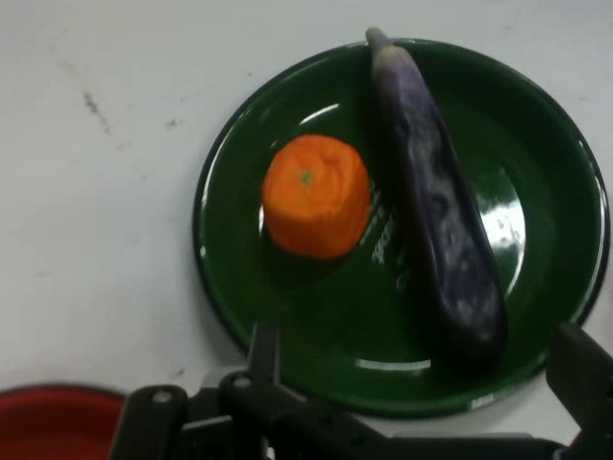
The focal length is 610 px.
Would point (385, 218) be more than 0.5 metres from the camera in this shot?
no
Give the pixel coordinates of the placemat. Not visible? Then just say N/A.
N/A
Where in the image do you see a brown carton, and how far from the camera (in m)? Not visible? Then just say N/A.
N/A
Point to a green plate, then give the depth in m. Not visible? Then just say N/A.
(240, 289), 0.346 metres
